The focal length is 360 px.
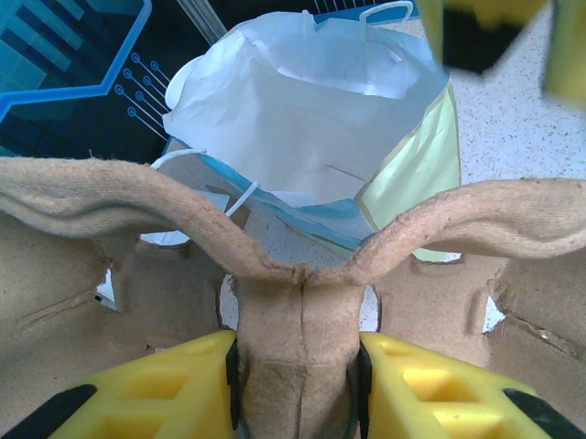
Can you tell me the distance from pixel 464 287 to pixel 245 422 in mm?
69

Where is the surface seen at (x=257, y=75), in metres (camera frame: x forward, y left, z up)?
(0.362, 0.036, 0.146)

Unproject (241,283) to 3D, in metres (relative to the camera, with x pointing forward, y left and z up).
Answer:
(0.073, 0.011, -0.013)

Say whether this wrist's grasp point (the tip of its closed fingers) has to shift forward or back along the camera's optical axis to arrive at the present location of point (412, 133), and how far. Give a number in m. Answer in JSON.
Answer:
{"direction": "forward", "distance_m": 0.112}

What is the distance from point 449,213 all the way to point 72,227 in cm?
8.0

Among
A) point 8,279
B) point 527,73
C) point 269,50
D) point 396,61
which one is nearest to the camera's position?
point 8,279

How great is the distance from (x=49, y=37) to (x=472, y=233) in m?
0.67

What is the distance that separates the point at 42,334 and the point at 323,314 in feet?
0.27

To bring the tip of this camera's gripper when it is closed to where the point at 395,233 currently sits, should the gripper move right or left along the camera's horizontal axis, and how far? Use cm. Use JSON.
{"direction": "right", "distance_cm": 1.8}

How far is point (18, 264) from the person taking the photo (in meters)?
0.09

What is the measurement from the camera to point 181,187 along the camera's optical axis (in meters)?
0.07

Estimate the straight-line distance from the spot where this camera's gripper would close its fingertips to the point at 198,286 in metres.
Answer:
0.03

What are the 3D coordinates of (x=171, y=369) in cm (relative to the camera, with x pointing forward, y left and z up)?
(7.0, 2.4, -3.0)

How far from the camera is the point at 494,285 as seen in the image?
10.5cm

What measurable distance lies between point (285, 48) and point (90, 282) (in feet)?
0.92

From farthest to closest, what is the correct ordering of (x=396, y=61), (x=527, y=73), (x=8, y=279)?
(x=527, y=73) > (x=396, y=61) > (x=8, y=279)

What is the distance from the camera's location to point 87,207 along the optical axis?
73 millimetres

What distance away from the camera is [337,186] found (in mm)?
516

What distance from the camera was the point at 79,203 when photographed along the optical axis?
72 millimetres

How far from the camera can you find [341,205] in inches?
8.15

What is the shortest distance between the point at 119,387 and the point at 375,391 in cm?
4.7

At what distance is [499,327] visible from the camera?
4.42 inches

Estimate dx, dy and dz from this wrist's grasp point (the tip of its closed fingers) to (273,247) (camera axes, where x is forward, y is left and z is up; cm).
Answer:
(42.7, 3.0, -0.7)

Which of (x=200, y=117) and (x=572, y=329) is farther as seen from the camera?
(x=200, y=117)

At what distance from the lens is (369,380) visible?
7.2 centimetres

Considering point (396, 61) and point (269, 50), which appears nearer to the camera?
point (396, 61)

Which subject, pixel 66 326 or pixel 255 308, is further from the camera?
pixel 66 326
